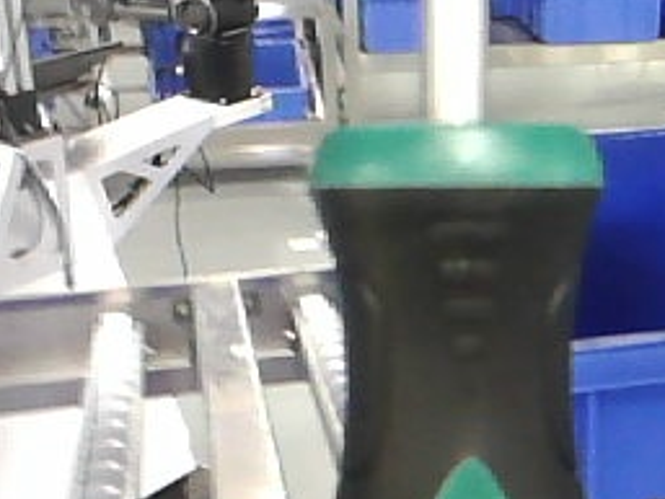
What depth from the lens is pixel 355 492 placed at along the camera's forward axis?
0.347ft

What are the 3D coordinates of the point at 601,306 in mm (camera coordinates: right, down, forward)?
(202, 43, 940)

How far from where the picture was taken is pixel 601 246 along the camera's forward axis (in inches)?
36.61

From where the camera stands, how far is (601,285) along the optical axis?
93.8 cm

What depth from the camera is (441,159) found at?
0.349ft

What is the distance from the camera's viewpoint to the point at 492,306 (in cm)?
10.6

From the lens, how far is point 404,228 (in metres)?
0.106

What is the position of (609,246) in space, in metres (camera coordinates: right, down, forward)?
(0.206, -0.002, 0.929)

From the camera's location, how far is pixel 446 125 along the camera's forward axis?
0.370 ft

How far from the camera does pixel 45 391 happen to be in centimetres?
93.5

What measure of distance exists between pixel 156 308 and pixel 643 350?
20.13 inches

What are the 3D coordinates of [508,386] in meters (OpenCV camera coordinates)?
(0.015, 0.012, 0.105)

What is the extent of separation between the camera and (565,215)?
106 millimetres
